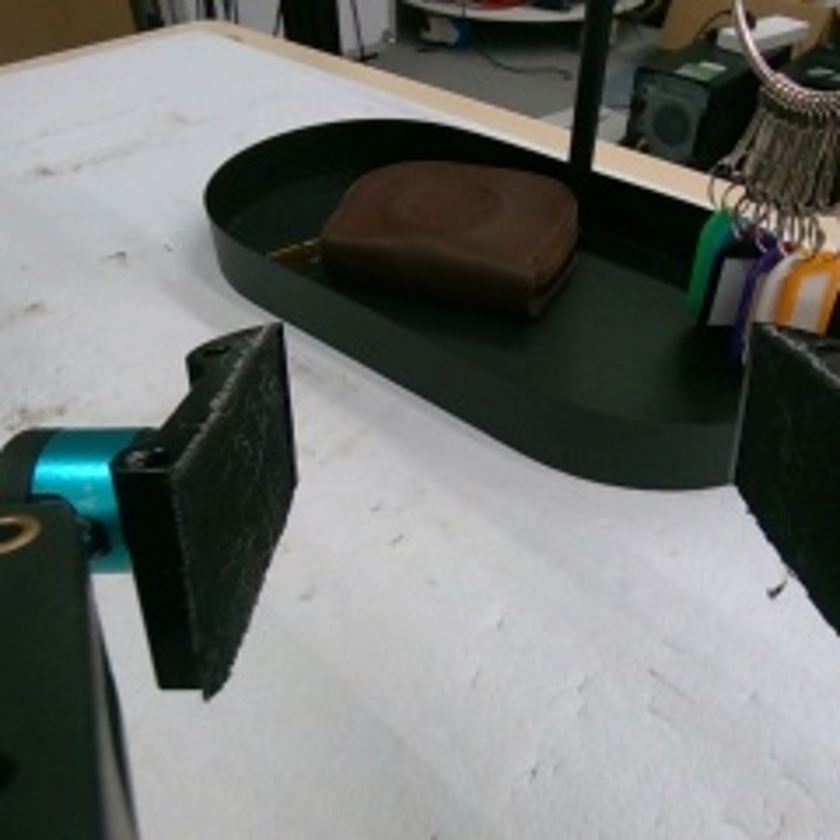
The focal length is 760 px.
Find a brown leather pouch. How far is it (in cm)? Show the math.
Location: (446, 232)
Edges: (339, 208), (572, 253)
Size in the image = √((572 - 339)² + (253 - 208)²) = 237 px
Real size ≈ 10.7 cm
Depth = focal length × real size / size in the image = 760 × 10.7 / 237 = 34.3 cm
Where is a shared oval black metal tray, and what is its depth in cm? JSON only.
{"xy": [600, 386], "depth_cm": 29.2}
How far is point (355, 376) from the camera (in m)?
0.296
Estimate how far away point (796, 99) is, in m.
0.237
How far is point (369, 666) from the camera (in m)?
0.205
